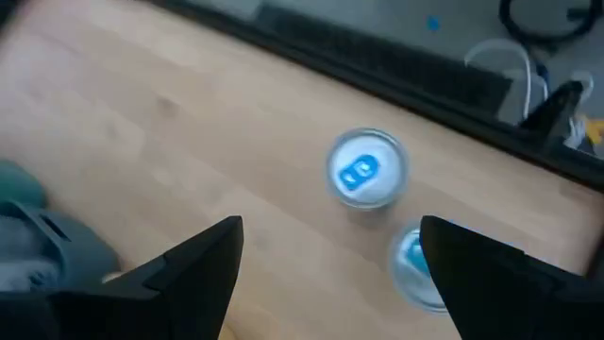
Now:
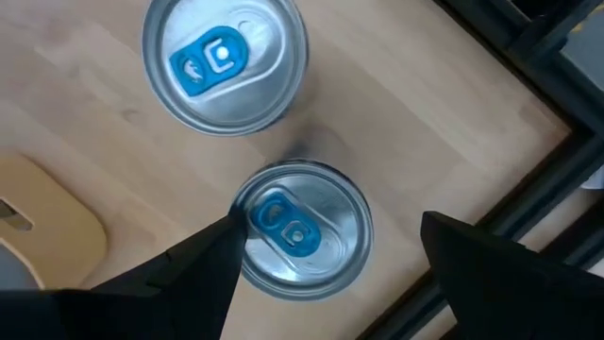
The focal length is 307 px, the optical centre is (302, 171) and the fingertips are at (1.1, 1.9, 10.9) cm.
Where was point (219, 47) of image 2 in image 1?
[363, 164]
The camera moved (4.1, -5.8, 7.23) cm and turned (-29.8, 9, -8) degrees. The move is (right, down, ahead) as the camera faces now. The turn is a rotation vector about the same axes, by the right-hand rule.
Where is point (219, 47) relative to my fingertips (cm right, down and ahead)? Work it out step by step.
Match in image 1: (363, 164)
Lens distortion: small
With the camera's turn undone = (363, 164) rotated by (29.8, -9, 8) degrees = (332, -5)
Shift in x = 332 − 219 = 113 px
Pixels from centre = 332 − 302 = 30 px
Depth = (focal length × move right − pixels from centre × move ahead) ÷ shift = (307 × 4.1 − 30 × 7.23) ÷ 113 = (1258.7 − 216.9) ÷ 113 = 1041.8 ÷ 113 = 9.2 cm
Right of the camera = (x − centre x) × depth ÷ focal length = (219 − 302) × 9.2 ÷ 307 = -2.5 cm
Down from the camera = (y − centre y) × depth ÷ focal length = (47 − 171) × 9.2 ÷ 307 = -3.7 cm
From the fingertips = (right, down, depth) − fingertips = (-2.5, -3.7, 9.2) − (1.1, 1.9, 10.9) = (-3.6, -5.6, -1.7) cm
Is that point where the fingertips would close? no
